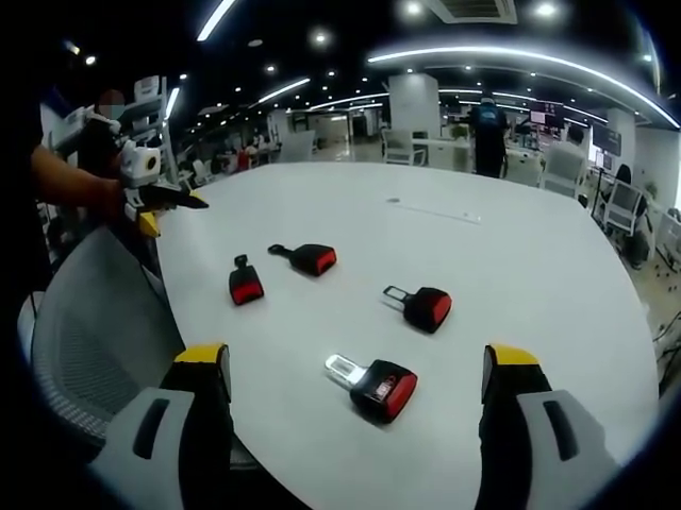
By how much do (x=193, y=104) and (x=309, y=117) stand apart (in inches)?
126.51

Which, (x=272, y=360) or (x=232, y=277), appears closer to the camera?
(x=272, y=360)

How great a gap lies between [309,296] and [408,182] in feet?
2.426

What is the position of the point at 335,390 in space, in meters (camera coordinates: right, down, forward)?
(-0.011, 0.138, 0.194)

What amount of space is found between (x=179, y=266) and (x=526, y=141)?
450.3cm

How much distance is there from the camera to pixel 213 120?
4415 mm

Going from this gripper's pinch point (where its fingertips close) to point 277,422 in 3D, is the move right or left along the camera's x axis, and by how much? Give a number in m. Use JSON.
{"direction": "left", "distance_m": 0.070}

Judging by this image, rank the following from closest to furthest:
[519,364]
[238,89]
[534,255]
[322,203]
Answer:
[519,364], [534,255], [322,203], [238,89]

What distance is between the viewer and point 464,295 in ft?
0.950

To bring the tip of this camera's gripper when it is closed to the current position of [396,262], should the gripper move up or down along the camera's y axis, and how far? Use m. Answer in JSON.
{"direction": "up", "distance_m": 0.043}

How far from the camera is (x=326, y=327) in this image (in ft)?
0.886

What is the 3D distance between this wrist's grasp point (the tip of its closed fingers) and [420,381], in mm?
118

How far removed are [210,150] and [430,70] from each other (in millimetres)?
5825

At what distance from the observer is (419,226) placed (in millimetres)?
501

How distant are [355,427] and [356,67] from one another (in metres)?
6.153

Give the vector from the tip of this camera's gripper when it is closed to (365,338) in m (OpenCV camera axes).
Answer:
(0.018, 0.040, 0.125)

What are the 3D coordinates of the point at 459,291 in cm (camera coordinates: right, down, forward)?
(16.5, 5.8, 30.0)

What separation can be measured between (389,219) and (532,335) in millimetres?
417

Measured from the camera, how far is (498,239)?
1.370 ft

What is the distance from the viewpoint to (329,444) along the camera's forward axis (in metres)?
0.143

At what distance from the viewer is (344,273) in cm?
36.9

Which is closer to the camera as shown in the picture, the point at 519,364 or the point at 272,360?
the point at 519,364

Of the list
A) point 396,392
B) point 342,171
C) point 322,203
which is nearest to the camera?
point 396,392

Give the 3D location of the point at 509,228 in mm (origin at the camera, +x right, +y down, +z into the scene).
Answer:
(405, -58, 457)

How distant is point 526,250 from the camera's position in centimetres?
36.9

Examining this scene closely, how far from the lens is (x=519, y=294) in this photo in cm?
26.9

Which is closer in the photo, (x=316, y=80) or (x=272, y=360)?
(x=272, y=360)
